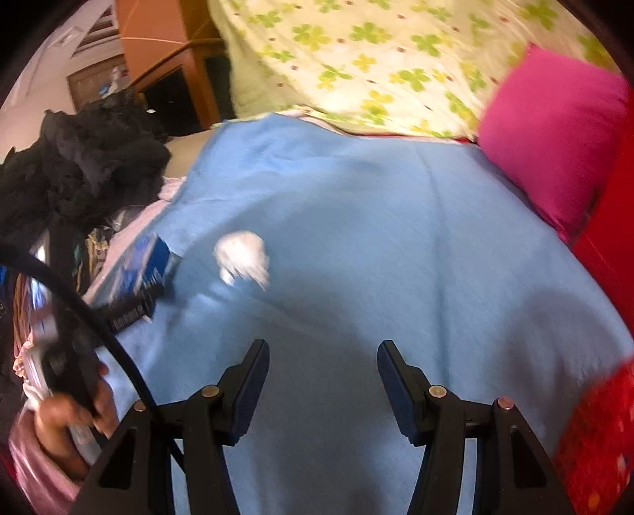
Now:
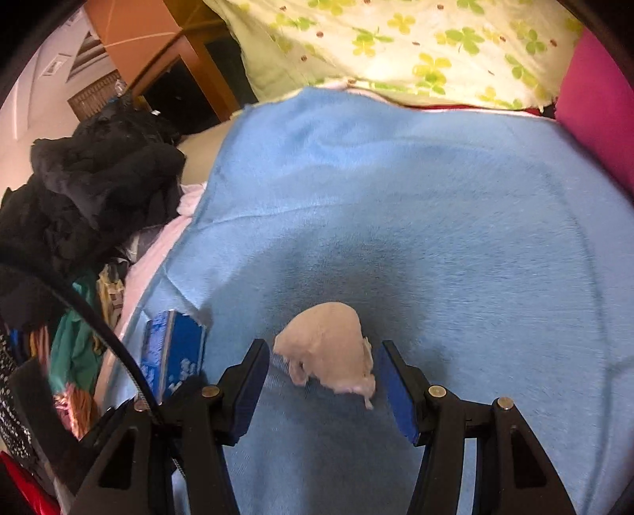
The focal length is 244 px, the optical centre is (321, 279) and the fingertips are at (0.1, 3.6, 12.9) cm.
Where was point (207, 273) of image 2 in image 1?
[180, 231]
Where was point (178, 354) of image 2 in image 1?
[152, 265]
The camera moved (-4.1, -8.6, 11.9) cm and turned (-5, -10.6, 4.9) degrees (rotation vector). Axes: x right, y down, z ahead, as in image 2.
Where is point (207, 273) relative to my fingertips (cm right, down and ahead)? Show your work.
Same point in image 1: (180, 231)
Lens distortion: too large to triangulate
Depth ≈ 26.2 cm
Right of the camera ≈ -13.2 cm
Down from the camera ≈ -0.7 cm
From the fingertips = (right, down, depth) − fingertips = (-13.2, -0.7, 26.2) − (0.1, 3.6, 12.9) = (-13.3, -4.3, 13.3) cm
Between the fingers? no
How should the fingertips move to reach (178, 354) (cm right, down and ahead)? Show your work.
Same point in image 1: (152, 265)
Lens distortion: too large to triangulate
Depth ≈ 15.9 cm
Right of the camera ≈ -11.0 cm
Down from the camera ≈ 5.8 cm
From the fingertips = (right, down, depth) − fingertips = (-11.0, 5.8, 15.9) − (0.1, 3.6, 12.9) = (-11.1, 2.2, 3.0) cm
Between the fingers? no
